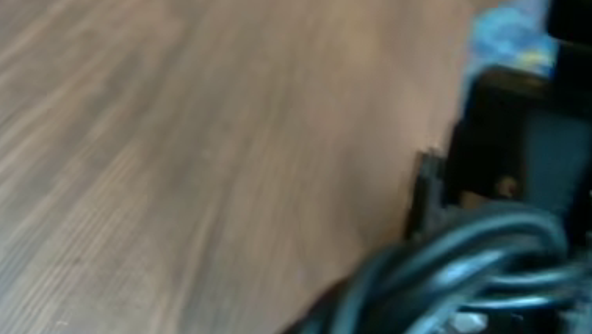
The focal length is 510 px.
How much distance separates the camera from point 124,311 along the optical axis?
0.948 ft

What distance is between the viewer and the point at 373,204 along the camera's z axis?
507mm

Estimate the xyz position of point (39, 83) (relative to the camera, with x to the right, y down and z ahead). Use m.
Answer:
(-0.153, -0.050, 0.293)

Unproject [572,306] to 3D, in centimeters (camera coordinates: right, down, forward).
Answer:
(6.5, 3.3, 12.4)

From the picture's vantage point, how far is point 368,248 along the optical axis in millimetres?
480

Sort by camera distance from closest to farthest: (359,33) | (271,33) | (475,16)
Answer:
1. (271,33)
2. (359,33)
3. (475,16)

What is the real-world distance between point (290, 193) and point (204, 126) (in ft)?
0.310

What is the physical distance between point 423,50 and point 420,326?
64.5cm

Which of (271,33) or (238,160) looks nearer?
(238,160)

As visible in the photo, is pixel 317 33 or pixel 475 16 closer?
pixel 317 33

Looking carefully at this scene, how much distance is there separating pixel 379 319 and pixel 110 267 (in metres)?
0.238

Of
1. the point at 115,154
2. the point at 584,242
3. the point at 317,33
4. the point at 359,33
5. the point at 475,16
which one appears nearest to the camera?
the point at 584,242

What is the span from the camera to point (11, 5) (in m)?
0.294

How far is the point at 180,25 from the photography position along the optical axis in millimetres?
390

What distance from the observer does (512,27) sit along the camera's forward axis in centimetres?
90.5

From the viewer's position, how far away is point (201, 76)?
1.280ft

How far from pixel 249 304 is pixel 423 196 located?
263mm

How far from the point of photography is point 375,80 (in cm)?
57.9

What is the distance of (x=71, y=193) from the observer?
0.287 meters

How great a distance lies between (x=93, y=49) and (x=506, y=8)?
76.1 centimetres

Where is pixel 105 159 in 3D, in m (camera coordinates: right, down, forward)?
(-0.119, -0.005, 0.310)

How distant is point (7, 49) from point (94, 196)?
9.9cm

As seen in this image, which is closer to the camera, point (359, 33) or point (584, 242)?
point (584, 242)
